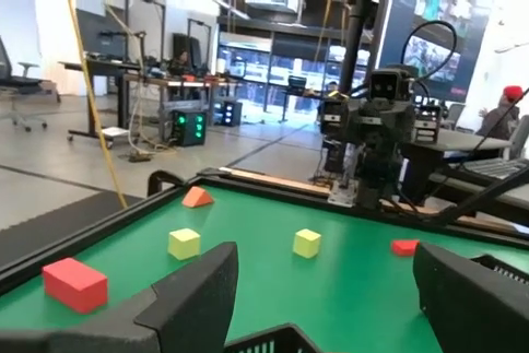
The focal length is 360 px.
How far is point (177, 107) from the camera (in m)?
4.714
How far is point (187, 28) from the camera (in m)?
4.830
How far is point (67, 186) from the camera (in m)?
2.868
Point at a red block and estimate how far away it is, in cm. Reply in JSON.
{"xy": [73, 283], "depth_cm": 34.8}
